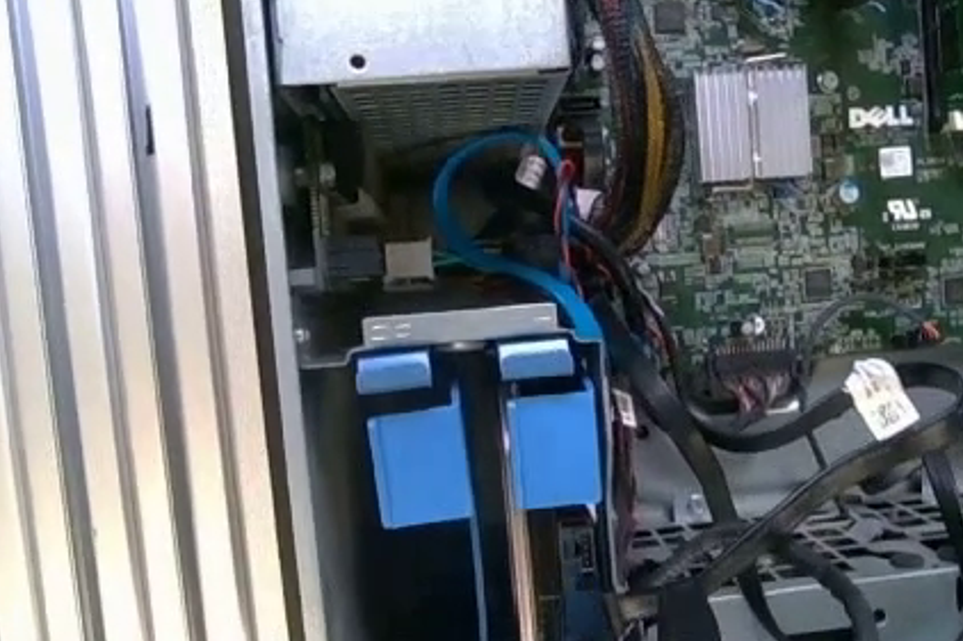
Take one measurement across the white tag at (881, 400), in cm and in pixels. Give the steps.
True size ≈ 2.1 cm
Edge pixels: (859, 361), (898, 430)
Size in pixels = √((898 − 859)² + (430 − 361)²) = 79 px
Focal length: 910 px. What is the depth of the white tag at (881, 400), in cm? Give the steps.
Depth = focal length × true size / size in pixels = 910 × 2.1 / 79 = 24.2 cm
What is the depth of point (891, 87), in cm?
35.1
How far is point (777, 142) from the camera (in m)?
0.339
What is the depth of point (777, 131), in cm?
33.9
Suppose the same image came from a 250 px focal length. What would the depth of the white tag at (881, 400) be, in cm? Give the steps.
Depth = focal length × true size / size in pixels = 250 × 2.1 / 79 = 6.6 cm
